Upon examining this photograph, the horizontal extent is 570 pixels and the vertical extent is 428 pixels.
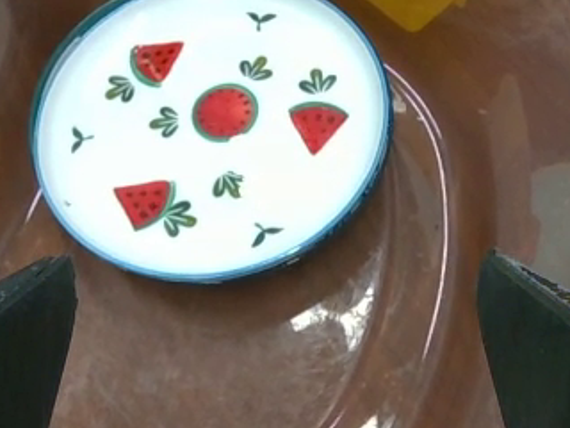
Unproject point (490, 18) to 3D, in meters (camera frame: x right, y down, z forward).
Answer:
(0.106, -0.101, 0.358)

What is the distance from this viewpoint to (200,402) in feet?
1.253

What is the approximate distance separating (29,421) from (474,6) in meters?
0.322

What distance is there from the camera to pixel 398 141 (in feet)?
1.435

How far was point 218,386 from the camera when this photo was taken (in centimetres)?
38.5

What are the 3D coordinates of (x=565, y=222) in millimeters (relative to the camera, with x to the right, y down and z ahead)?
(107, 3, 267)

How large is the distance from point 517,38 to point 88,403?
29.4 centimetres

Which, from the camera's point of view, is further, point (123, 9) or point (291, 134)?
point (123, 9)

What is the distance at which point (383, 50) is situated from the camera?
0.461 meters

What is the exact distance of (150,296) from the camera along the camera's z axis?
407 mm

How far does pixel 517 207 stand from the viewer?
336 millimetres

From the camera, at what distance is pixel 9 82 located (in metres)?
0.426

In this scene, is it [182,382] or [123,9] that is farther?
[123,9]

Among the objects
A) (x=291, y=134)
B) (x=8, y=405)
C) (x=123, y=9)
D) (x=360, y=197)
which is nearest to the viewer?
(x=8, y=405)

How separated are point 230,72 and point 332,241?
118 mm

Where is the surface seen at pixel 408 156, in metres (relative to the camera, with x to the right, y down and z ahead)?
(0.076, -0.036, 0.434)

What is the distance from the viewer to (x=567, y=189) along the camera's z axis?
27.4cm

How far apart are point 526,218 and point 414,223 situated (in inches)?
4.12

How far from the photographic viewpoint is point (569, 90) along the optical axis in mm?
286

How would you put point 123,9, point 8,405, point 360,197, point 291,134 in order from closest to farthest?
point 8,405
point 360,197
point 291,134
point 123,9

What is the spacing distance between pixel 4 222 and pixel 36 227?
0.070 ft

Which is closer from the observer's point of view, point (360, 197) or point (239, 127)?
point (360, 197)

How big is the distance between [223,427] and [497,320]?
0.267 meters
